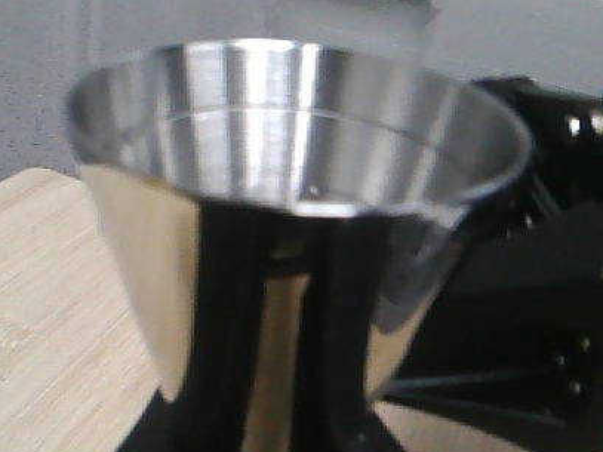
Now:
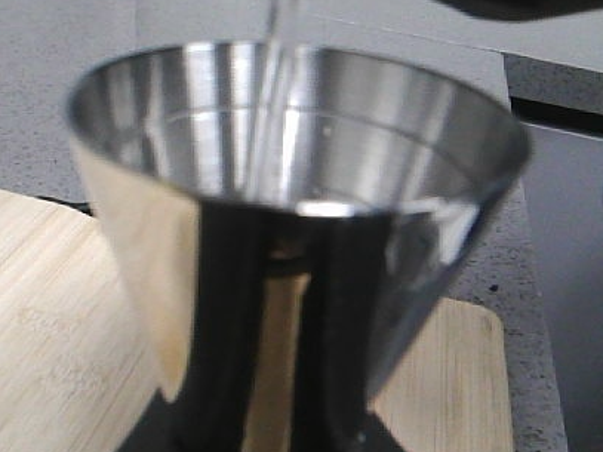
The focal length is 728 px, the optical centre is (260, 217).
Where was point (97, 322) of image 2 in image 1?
hidden
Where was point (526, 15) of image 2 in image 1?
moved
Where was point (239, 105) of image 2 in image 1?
moved
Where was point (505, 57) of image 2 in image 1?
out of view
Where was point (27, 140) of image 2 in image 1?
hidden
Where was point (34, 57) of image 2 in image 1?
hidden
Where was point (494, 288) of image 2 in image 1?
out of view
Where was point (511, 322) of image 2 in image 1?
out of view
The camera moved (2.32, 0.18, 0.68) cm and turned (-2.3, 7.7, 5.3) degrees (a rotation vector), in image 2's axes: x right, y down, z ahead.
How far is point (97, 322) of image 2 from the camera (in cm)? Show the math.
Same point in image 1: hidden, so can't triangulate
Depth ~ 24.2 cm
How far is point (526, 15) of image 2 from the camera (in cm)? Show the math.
Same point in image 1: it moved, so can't triangulate
Depth ~ 11.6 cm
